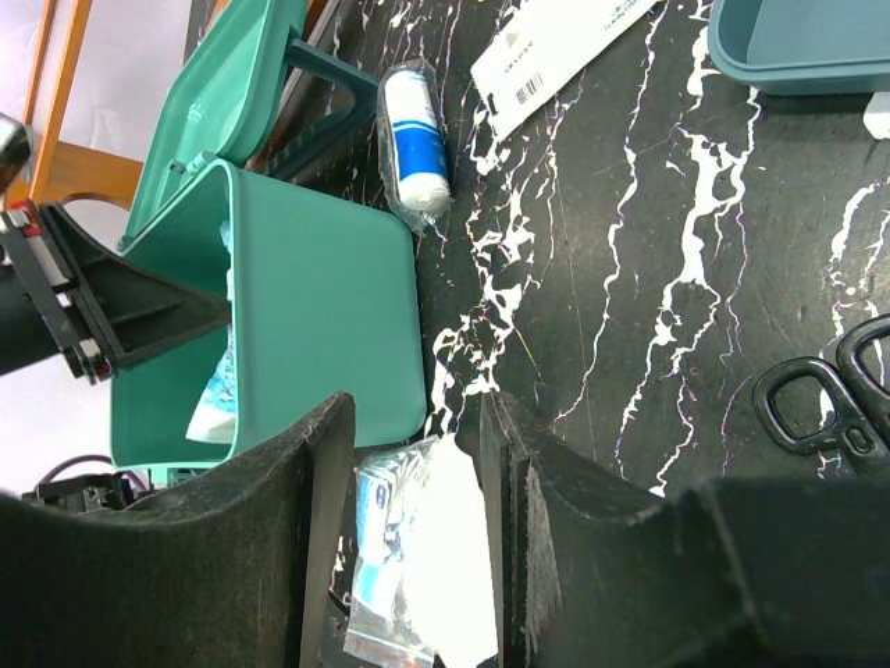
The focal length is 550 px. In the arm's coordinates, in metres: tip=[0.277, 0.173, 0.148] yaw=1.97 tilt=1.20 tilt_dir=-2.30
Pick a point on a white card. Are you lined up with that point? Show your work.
White card: at (551, 38)
Where the gripper would land if it went straight down: (643, 403)
Error right in the picture ≈ -0.035 m
Error up in the picture ≈ 0.187 m
Picture right, in the arm's axes = (cos(yaw), sin(yaw)) = (cos(1.97), sin(1.97)) = (-0.389, 0.921)
Picture up, in the arm's axes = (-sin(yaw), cos(yaw)) = (-0.921, -0.389)
Move = error right × picture right + error up × picture up = -0.035 × (-0.389, 0.921) + 0.187 × (-0.921, -0.389) = (-0.159, -0.105) m
New position = tip + move = (0.277, 0.173) + (-0.159, -0.105) = (0.118, 0.068) m
Length of the move = √((-0.159)² + (-0.105)²) = 0.191 m
Lined up (within 0.02 m)? 0.191 ≥ 0.02, so no
